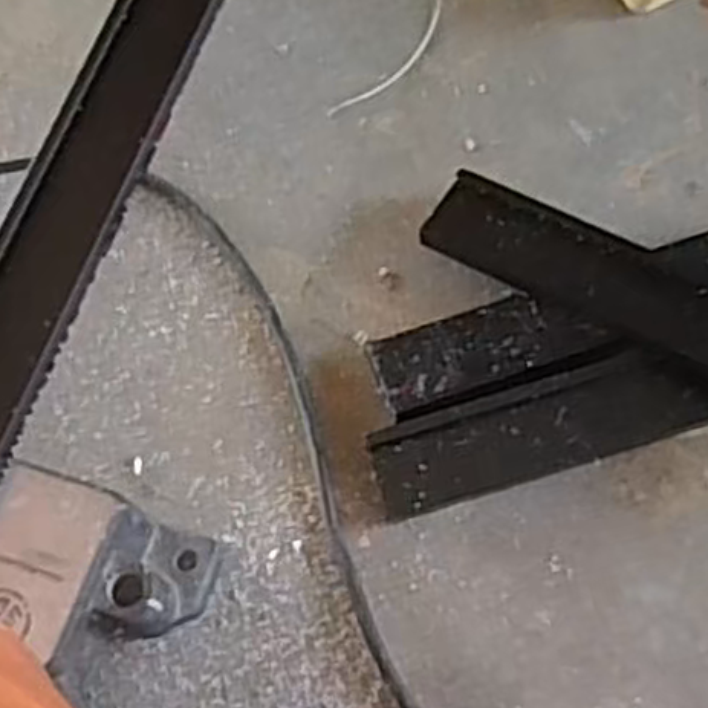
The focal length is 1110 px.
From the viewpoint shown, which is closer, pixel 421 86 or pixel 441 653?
pixel 441 653

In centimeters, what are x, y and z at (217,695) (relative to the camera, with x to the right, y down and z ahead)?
(-6.6, 16.5, 53.9)

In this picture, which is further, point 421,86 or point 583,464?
point 421,86

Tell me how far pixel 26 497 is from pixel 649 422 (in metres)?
0.312

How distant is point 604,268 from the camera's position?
0.580m

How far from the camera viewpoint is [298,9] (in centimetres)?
67.8

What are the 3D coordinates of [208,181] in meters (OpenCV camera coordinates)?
(-0.083, -0.099, 0.636)

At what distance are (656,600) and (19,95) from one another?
0.460 m

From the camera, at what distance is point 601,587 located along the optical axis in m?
0.550

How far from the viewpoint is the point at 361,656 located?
54.3 cm

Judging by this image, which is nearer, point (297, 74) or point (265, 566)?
point (265, 566)

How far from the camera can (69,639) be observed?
1.596ft

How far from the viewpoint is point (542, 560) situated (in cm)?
55.6

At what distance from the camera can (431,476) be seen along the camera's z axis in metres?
0.561

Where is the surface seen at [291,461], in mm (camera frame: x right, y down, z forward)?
(-32, 56, 579)

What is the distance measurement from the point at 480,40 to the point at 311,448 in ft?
0.896

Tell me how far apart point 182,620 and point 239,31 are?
0.351 meters

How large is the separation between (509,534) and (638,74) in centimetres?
29.0

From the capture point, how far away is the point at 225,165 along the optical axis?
0.639 m

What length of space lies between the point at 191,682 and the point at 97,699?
45mm

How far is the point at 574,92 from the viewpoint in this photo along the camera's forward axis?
0.654 m
